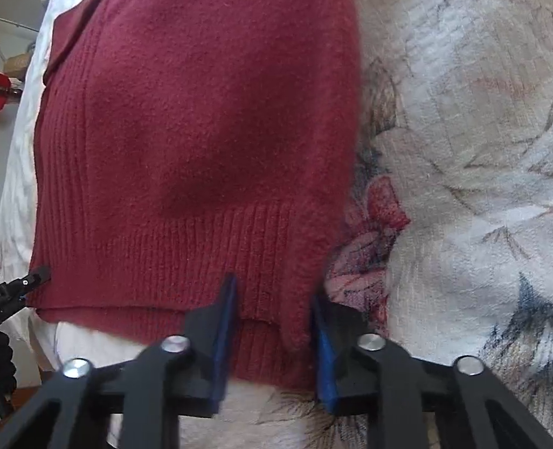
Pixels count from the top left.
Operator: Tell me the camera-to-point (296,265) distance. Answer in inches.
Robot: about 4.5 inches
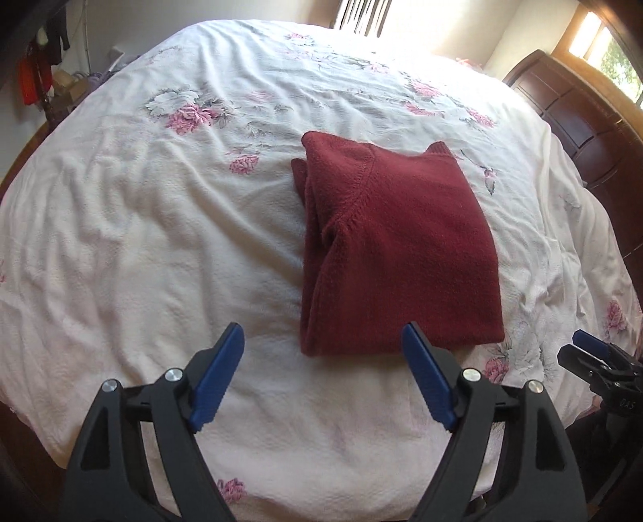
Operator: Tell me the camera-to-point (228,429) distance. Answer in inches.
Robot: about 6.6 inches
